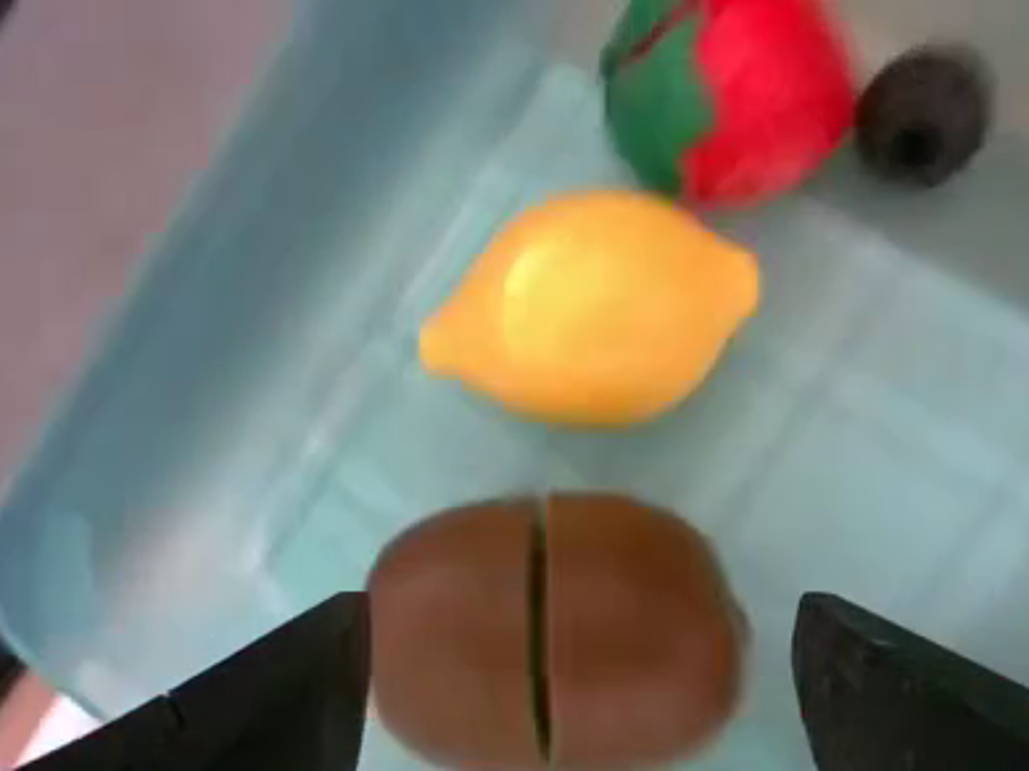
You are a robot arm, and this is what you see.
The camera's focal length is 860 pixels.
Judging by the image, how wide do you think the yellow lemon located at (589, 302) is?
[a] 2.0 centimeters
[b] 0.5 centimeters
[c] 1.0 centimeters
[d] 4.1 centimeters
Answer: d
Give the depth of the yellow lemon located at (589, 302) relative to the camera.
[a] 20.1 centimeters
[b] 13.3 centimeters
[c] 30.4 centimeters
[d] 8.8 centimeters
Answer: b
